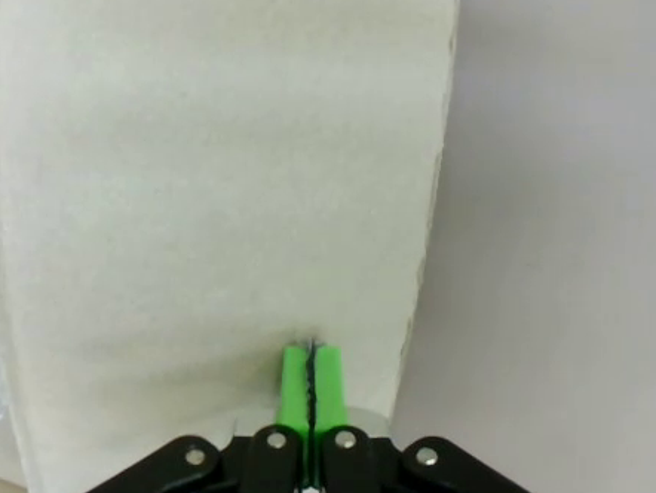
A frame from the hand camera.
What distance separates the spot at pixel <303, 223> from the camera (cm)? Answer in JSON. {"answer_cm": 12.5}
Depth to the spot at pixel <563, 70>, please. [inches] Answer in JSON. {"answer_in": 7.3}
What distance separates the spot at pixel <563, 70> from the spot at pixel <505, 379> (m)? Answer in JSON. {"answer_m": 0.135}
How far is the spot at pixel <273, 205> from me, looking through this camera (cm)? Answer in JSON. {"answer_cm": 12.1}
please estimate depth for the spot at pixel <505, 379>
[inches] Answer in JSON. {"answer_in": 9.0}
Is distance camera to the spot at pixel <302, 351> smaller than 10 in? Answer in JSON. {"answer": true}
